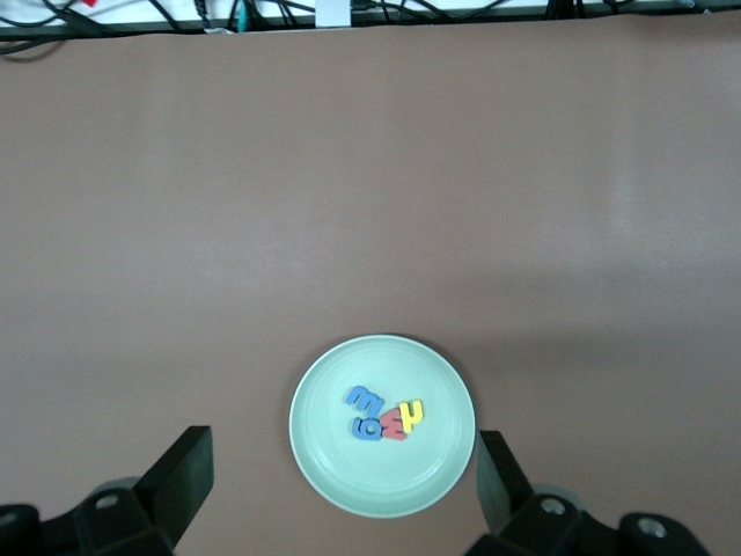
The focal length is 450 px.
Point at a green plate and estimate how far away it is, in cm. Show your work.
Location: (347, 481)
Edges: (290, 426), (475, 426)
Size in the image = 475 − 290 = 185 px
Physical size ≈ 19.9 cm
Distance from the camera = focal length × physical size / size in the image = 450 × 19.9 / 185 = 48.4 cm
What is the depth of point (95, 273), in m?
0.52
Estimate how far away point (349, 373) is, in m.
0.50
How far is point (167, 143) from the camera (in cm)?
50.8
